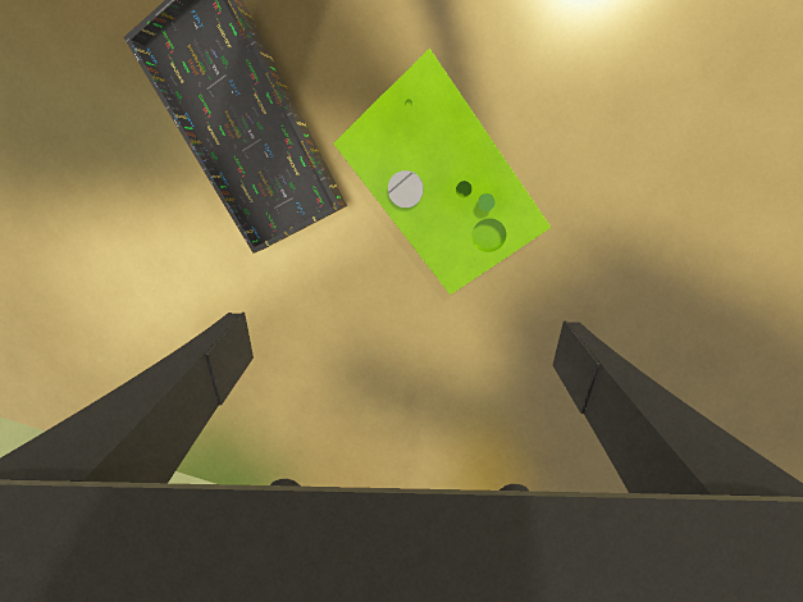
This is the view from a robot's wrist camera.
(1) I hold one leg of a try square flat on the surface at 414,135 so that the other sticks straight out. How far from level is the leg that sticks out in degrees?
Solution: About 90 degrees.
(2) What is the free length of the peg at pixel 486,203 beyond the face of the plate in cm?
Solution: About 1.6 centimeters.
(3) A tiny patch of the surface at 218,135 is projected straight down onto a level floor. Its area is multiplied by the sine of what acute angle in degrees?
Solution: About 90 degrees.
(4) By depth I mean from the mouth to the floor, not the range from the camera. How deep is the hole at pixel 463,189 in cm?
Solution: About 2.4 centimeters.
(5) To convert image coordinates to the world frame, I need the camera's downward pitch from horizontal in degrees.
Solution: About 66 degrees.
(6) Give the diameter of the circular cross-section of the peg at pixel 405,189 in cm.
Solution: About 3.7 centimeters.
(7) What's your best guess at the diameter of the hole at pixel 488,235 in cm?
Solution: About 3.7 centimeters.
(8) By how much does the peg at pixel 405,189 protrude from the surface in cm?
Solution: About 0.8 centimeters.
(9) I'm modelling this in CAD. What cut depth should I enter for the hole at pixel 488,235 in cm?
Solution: About 1.6 centimeters.
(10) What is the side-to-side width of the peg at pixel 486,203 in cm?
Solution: About 1.6 centimeters.
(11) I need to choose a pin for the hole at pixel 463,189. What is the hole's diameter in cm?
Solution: About 1.7 centimeters.
